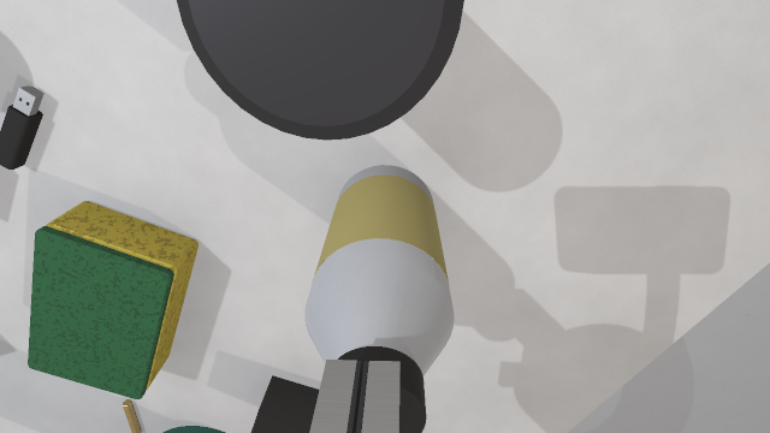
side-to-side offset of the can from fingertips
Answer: left 0.6cm
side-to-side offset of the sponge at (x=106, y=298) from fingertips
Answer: left 15.0cm
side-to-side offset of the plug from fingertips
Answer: left 18.6cm
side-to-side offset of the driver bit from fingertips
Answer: left 19.4cm
